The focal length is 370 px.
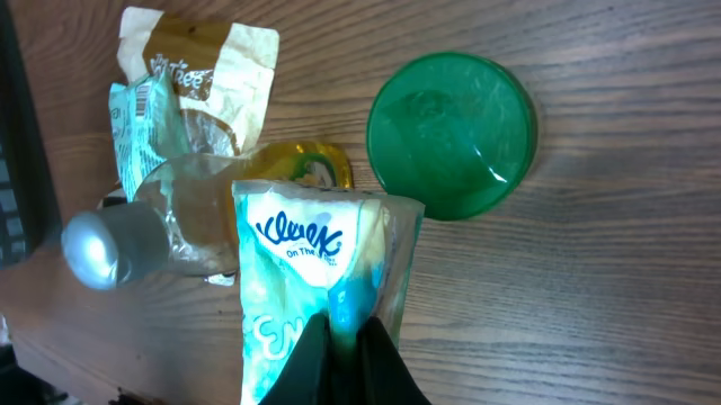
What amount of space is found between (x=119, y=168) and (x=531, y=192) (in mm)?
299

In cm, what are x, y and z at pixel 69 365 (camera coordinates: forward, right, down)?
(60.2, -47.9, 27.4)

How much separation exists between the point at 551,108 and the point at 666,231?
0.083m

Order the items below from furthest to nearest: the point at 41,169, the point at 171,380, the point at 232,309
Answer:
the point at 41,169
the point at 171,380
the point at 232,309

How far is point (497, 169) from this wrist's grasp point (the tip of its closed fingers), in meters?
0.080

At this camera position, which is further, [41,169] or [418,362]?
[41,169]

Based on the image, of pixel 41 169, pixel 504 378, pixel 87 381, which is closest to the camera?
pixel 504 378

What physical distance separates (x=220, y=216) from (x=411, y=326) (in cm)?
16.4

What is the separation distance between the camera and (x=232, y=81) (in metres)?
0.277

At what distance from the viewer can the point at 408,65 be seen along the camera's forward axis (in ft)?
0.464

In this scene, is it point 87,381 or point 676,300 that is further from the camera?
point 87,381

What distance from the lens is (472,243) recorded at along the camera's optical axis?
0.229 m

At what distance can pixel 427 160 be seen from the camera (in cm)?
14.6

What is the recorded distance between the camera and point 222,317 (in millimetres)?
370

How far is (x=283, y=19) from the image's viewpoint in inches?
10.33

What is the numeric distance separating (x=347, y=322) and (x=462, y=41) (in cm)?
18.2

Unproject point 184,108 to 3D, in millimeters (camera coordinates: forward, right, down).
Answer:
(281, -134, -71)

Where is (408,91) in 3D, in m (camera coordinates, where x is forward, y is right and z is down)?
(0.144, 0.020, -0.043)

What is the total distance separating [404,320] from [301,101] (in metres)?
0.177

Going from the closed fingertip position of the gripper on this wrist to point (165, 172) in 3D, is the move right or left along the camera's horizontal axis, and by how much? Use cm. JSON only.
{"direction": "left", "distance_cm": 8.6}

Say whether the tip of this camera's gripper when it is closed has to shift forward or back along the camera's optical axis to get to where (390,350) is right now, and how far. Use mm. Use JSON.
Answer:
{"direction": "back", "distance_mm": 22}

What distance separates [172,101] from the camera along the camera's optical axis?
0.276m

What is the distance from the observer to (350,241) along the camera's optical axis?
0.086 meters

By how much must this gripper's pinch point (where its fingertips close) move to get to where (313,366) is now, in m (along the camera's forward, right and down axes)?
(-0.028, -0.008, -0.004)

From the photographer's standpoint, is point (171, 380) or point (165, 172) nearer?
point (165, 172)

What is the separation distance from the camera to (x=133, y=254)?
0.134m

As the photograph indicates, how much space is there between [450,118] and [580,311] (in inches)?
5.83
